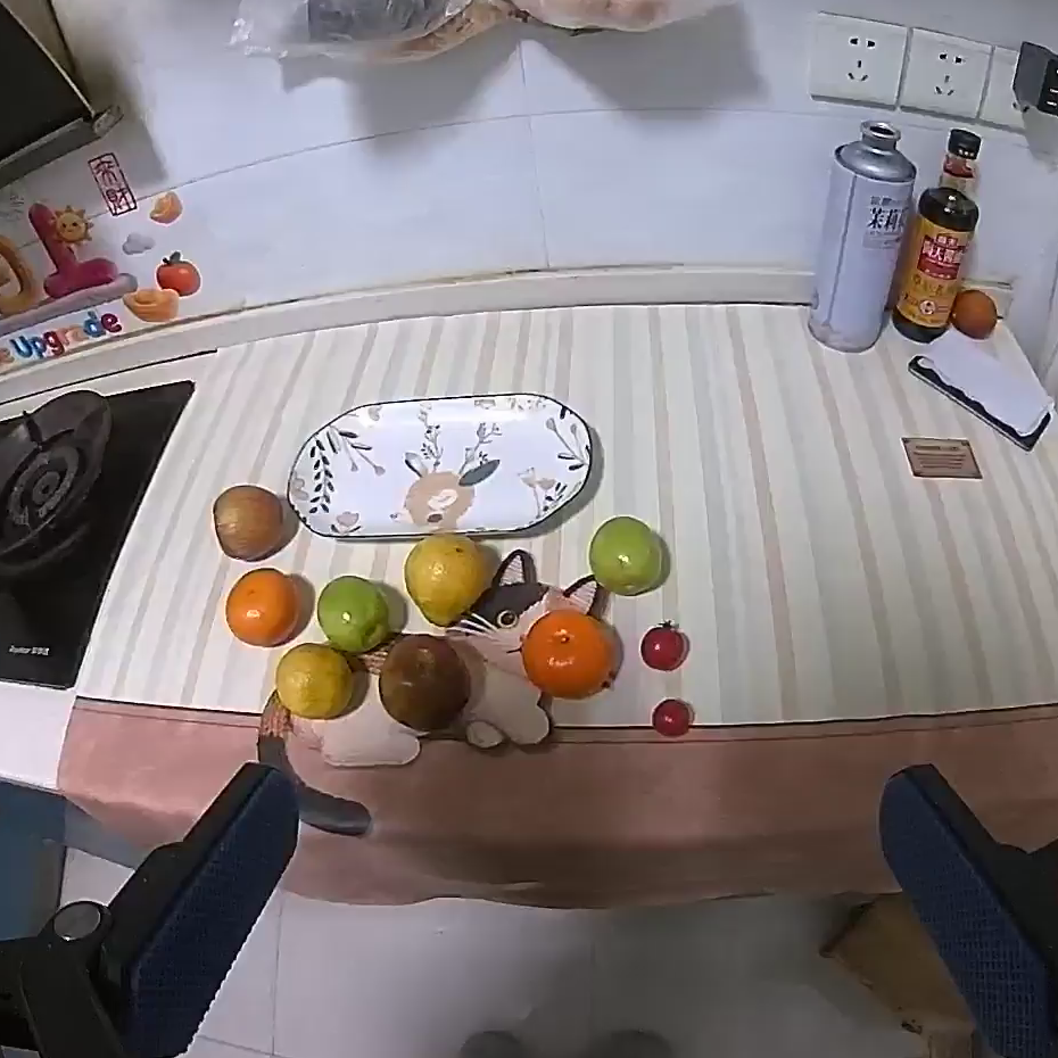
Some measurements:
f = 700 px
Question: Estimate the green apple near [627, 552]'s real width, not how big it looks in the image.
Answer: about 57mm

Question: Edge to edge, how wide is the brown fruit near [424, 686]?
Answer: about 64mm

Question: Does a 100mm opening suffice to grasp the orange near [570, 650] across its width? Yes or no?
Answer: yes

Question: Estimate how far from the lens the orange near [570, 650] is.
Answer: about 479mm

